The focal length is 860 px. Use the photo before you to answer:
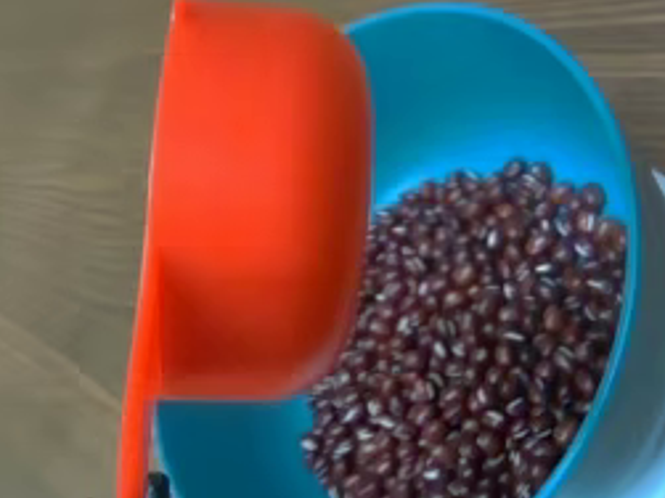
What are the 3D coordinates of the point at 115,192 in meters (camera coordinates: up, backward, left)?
(0.037, -0.548, 0.142)

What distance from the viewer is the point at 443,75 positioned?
0.274m

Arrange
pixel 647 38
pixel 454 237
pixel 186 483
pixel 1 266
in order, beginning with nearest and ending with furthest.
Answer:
pixel 186 483 → pixel 454 237 → pixel 647 38 → pixel 1 266

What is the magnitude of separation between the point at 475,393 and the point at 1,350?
17.08 inches

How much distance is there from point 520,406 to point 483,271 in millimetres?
44

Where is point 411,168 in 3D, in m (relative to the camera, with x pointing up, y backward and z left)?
(0.028, -0.309, -0.026)

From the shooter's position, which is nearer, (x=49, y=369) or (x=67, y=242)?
(x=49, y=369)

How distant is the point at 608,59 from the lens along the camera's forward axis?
0.335 meters

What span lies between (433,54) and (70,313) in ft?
1.157

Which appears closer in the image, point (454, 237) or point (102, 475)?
point (454, 237)

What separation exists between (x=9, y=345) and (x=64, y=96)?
20.2cm

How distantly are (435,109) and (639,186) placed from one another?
0.345 ft

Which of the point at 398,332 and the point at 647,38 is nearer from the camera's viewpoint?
the point at 398,332

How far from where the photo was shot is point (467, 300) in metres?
0.273

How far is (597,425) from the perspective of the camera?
18.2 cm

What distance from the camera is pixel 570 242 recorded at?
0.264 m

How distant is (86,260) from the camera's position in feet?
1.797

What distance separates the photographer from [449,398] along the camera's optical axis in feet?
0.861

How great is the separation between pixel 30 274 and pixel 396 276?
1.264 feet

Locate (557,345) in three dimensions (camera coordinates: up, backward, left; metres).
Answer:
(-0.027, -0.252, -0.060)

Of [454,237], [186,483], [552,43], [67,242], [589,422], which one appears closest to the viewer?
[589,422]

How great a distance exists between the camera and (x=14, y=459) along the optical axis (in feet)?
1.741

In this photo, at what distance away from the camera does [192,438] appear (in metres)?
0.280
